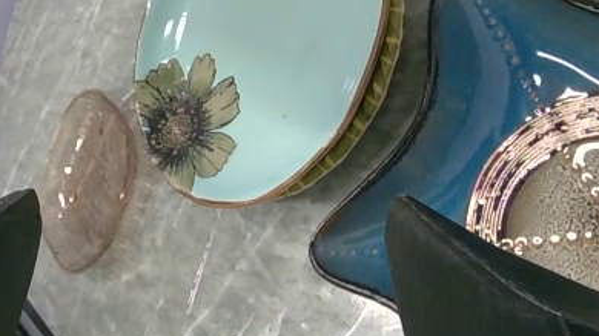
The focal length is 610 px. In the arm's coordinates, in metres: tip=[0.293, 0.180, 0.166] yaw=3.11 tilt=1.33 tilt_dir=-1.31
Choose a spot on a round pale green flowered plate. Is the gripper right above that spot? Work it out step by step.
Round pale green flowered plate: pixel (268, 19)
Where the gripper would land: (515, 255)
Gap right in the picture ≈ -0.111 m
Gap up in the picture ≈ 0.143 m
Picture right, in the arm's axes = (cos(yaw), sin(yaw)) = (cos(3.11), sin(3.11)) = (-1.000, 0.032)
Picture up, in the arm's axes = (-sin(yaw), cos(yaw)) = (-0.032, -1.000)
Move = gap right × picture right + gap up × picture up = -0.111 × (-1.000, 0.032) + 0.143 × (-0.032, -1.000) = (0.106, -0.147) m
Target = tip + move = (0.293, 0.180) + (0.106, -0.147) = (0.399, 0.033) m
Distance to move = √(0.106² + (-0.147)²) = 0.181 m
Lined up (within 0.02 m)? 0.181 ≥ 0.02, so no
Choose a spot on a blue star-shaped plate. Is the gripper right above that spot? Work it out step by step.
Blue star-shaped plate: pixel (519, 43)
Where the gripper would land: (515, 255)
Gap right in the picture ≈ 0.025 m
Gap up in the picture ≈ 0.078 m
Picture right, in the arm's axes = (cos(yaw), sin(yaw)) = (cos(3.11), sin(3.11)) = (-1.000, 0.032)
Picture up, in the arm's axes = (-sin(yaw), cos(yaw)) = (-0.032, -1.000)
Move = gap right × picture right + gap up × picture up = 0.025 × (-1.000, 0.032) + 0.078 × (-0.032, -1.000) = (-0.027, -0.077) m
Target = tip + move = (0.293, 0.180) + (-0.027, -0.077) = (0.266, 0.103) m
Distance to move = √((-0.027)² + (-0.077)²) = 0.082 m
Lined up (within 0.02 m)? 0.082 ≥ 0.02, so no
